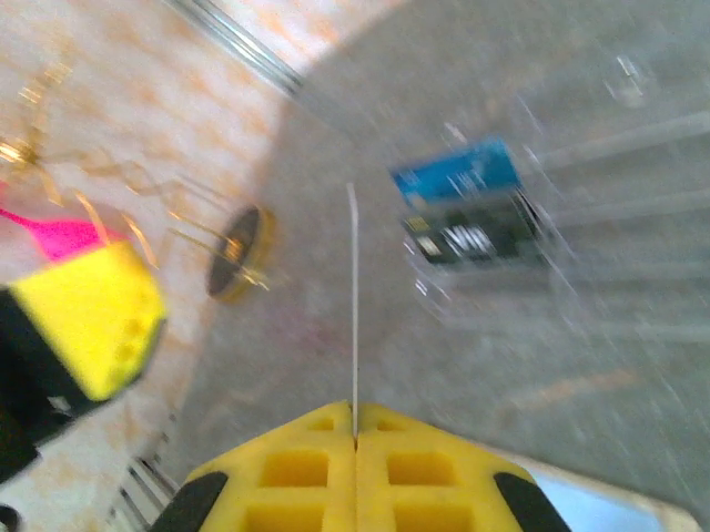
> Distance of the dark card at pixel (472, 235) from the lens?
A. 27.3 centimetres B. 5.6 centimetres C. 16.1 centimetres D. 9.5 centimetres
A
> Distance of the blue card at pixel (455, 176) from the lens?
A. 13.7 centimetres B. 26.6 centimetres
B
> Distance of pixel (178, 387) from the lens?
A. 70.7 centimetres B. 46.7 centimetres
A
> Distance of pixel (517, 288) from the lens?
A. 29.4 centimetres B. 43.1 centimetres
A
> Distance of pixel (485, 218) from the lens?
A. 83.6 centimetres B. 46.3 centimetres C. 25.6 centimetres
C
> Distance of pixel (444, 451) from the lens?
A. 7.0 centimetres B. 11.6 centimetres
A
